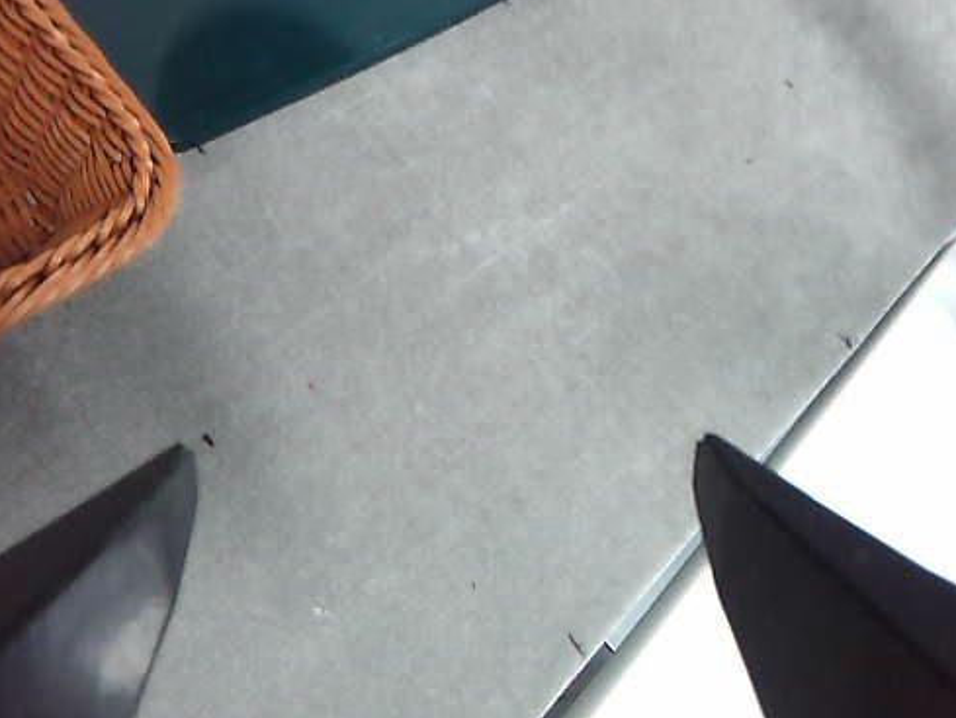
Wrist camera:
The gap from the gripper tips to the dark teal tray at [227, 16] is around 12.9in.
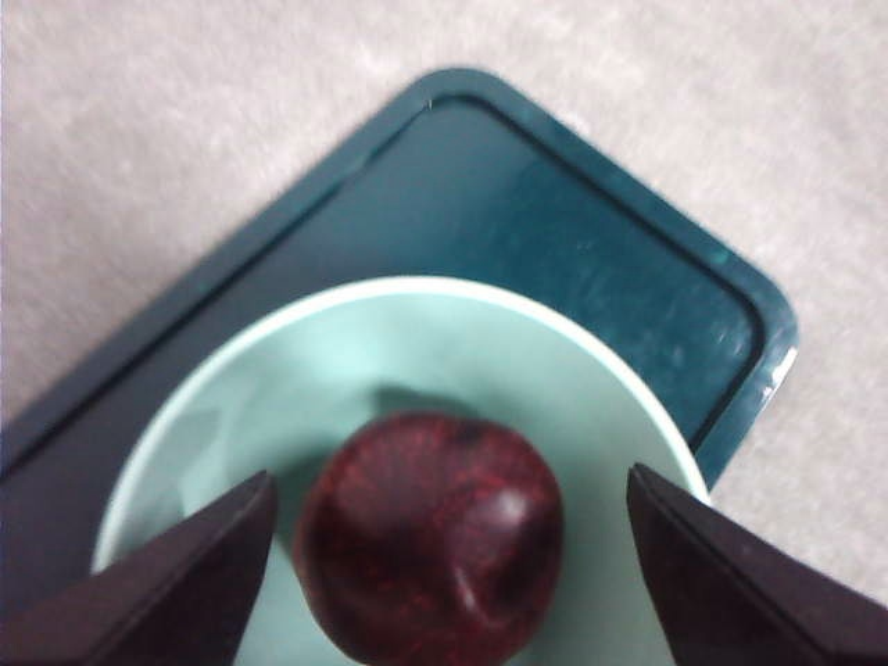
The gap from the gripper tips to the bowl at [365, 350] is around 2.1in.
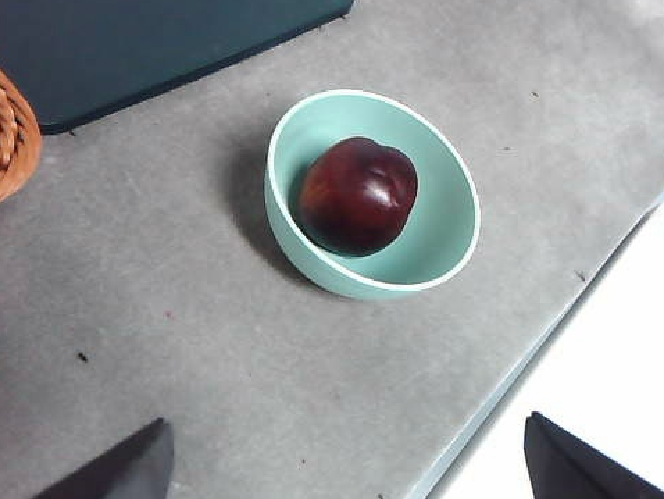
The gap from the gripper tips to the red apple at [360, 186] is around 8.1in.
